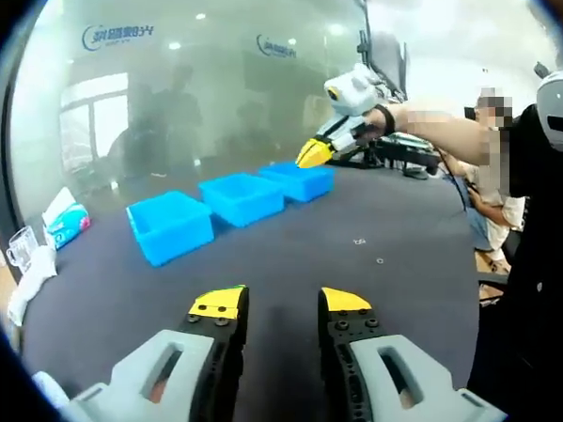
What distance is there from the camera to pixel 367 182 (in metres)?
0.553

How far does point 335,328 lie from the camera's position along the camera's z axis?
0.224 feet

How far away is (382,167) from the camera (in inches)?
29.85

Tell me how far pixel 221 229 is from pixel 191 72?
49.8 cm

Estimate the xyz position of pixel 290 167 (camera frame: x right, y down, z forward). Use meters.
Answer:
(0.026, -0.123, 0.559)

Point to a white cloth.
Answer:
(31, 279)

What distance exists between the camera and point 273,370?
0.114 m

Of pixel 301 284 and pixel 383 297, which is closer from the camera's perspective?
pixel 383 297

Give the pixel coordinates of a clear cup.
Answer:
[22,246]

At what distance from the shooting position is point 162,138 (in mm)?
468

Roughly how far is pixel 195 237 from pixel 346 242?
217 millimetres

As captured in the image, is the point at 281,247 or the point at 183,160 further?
the point at 183,160

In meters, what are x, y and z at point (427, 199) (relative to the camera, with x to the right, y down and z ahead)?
(0.368, -0.026, 0.407)

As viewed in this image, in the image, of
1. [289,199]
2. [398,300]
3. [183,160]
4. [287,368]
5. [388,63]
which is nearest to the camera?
[287,368]

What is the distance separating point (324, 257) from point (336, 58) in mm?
1162

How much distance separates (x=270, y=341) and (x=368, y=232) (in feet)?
0.737

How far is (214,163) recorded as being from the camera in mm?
617

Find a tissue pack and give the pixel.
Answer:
(66, 223)

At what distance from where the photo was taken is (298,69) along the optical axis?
0.732 meters

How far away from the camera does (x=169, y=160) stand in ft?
1.656
